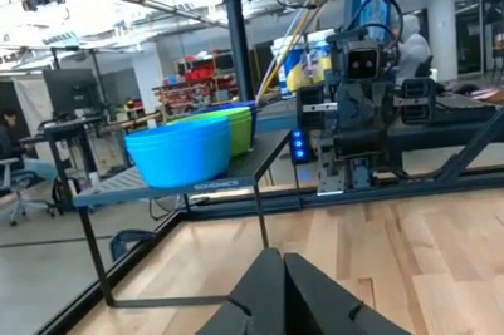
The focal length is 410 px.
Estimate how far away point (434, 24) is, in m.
3.530
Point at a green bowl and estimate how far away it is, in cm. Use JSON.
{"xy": [241, 121], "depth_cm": 53.7}
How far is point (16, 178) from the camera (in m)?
4.571
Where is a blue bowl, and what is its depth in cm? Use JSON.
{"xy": [177, 151], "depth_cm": 42.8}
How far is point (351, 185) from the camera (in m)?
0.689
